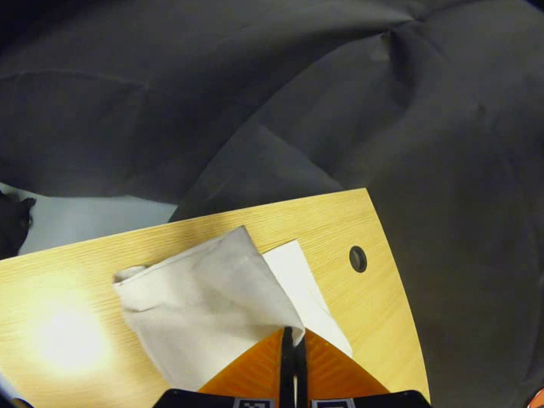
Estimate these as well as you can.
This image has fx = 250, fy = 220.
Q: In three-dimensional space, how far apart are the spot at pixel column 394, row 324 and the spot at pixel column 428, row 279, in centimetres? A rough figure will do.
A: About 14 cm apart.
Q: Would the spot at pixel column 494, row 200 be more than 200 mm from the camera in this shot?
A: Yes
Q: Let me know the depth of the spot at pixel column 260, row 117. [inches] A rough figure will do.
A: 20 in from the camera.
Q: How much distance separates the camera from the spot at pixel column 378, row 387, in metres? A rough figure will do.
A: 0.06 m, roughly.
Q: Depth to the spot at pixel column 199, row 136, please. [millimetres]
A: About 537 mm.
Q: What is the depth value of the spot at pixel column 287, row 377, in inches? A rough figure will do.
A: That's 3 in.
